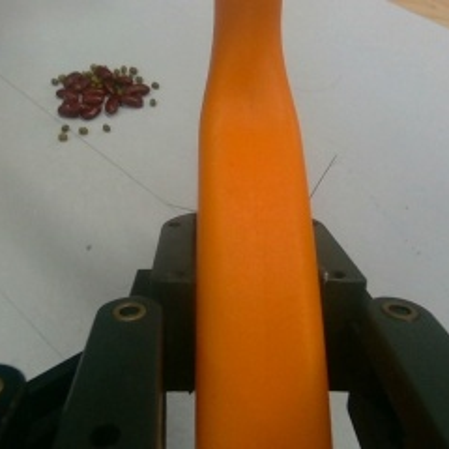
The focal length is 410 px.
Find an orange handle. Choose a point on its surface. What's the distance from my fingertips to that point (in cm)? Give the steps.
Where the fingertips would meet: at (235, 247), depth ≈ 11.2 cm
Orange handle: at (260, 345), depth ≈ 7.1 cm
Forward = object depth - fingertip depth = 7.1 - 11.2 = -4.1 cm
Right of the fingertips ≈ 0.1 cm
Down from the fingertips ≈ 1.5 cm
Distance = √(forward² + right² + down²) = √((-4.1)² + 0.1² + 1.5²) = 4.4 cm
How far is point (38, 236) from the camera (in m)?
0.212
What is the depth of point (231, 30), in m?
0.105
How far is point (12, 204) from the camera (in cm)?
22.1
